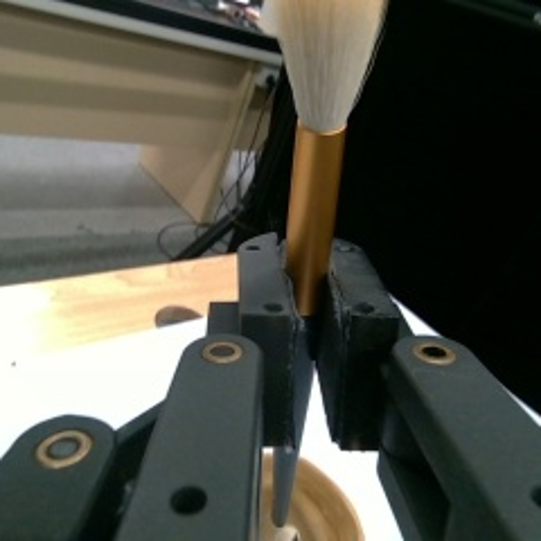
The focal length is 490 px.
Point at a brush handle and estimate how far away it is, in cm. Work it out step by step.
Position in the image: (318, 147)
Opposite edges: (303, 314), (320, 135)
Apparent size = √((320 - 303)² + (314 - 135)²) = 180 px
Actual size ≈ 3.4 cm
Distance from the camera = focal length · actual size / apparent size = 490 · 3.4 / 180 = 9.3 cm
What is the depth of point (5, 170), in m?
1.891
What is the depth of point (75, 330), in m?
0.386
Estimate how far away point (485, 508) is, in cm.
5.0
